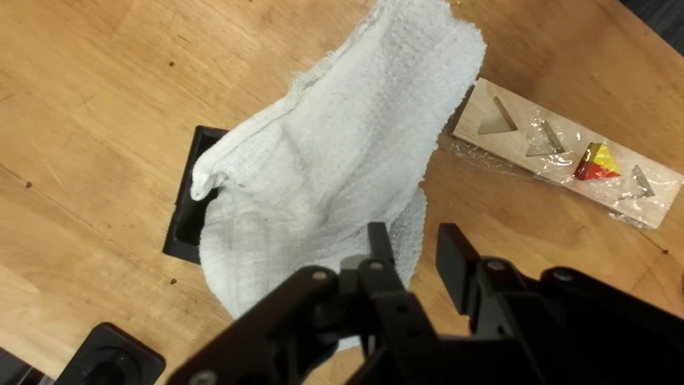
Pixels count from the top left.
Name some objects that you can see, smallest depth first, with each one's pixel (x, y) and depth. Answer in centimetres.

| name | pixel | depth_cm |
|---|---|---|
| yellow red triangular block | [597, 163] | 33.4 |
| wooden puzzle board | [496, 120] | 34.2 |

